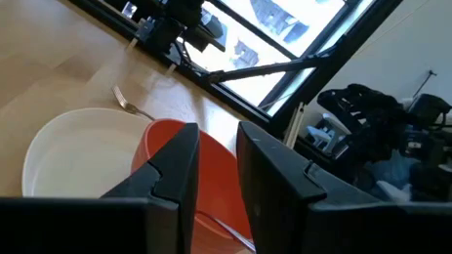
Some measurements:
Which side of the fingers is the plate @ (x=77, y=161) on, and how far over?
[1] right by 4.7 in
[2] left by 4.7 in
[2]

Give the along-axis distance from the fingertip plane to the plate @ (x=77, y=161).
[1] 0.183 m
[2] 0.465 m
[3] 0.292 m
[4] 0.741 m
[1]

